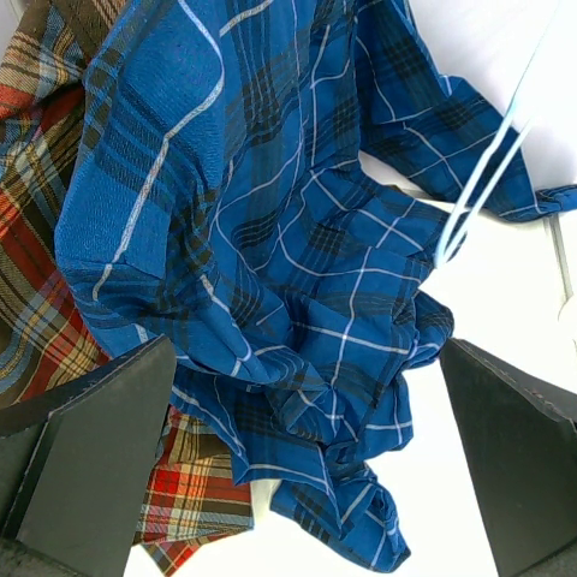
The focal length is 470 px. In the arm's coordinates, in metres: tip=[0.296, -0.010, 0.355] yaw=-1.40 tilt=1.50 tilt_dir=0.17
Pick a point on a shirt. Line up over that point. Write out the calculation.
Shirt: pixel (226, 227)
Spot straight below the gripper: (306, 537)
Error right in the image ≈ -0.069 m
Error up in the image ≈ 0.194 m
Image right, in the arm's axes = (cos(yaw), sin(yaw)) = (cos(-1.40), sin(-1.40)) = (0.170, -0.985)
Image up, in the arm's axes = (-sin(yaw), cos(yaw)) = (0.985, 0.170)
Move = error right * image right + error up * image up = -0.069 * (0.170, -0.985) + 0.194 * (0.985, 0.170) = (0.179, 0.101) m
Target = tip + move = (0.296, -0.010) + (0.179, 0.101) = (0.475, 0.091) m
Length of the move = sqrt(0.179^2 + 0.101^2) = 0.206 m
Already lined up (within 0.02 m)? 0.206 >= 0.02, so no
